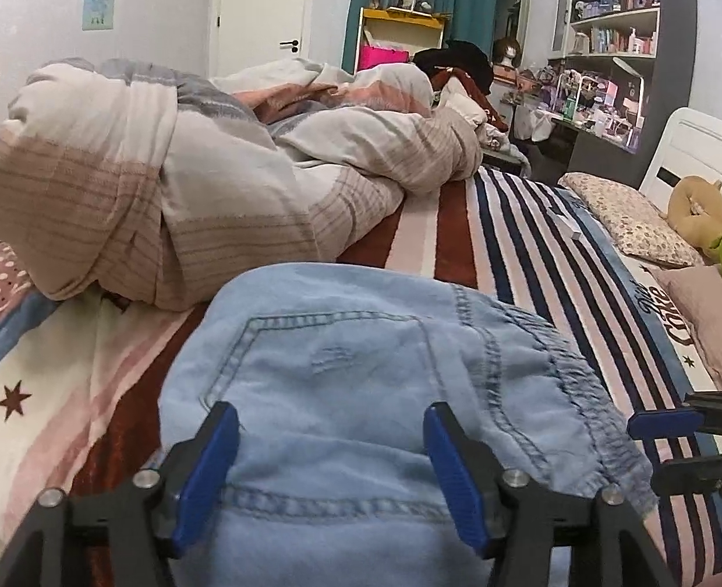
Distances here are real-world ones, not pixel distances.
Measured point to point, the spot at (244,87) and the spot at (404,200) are 44 centimeters apart.
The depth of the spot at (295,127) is 54 centimeters.
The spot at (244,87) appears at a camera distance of 51 centimeters.
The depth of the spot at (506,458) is 14 centimeters.
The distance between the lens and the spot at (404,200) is 80 centimeters.
